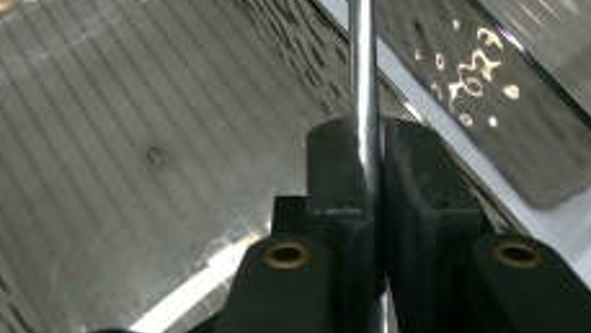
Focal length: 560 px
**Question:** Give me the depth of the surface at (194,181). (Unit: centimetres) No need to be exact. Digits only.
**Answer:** 25

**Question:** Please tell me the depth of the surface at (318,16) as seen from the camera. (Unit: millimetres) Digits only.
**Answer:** 195

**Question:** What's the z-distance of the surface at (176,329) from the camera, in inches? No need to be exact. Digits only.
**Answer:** 9

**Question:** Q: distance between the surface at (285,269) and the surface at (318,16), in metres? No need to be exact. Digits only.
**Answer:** 0.14

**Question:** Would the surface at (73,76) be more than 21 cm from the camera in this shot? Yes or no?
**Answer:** yes

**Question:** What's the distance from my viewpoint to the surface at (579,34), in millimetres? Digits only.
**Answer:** 271

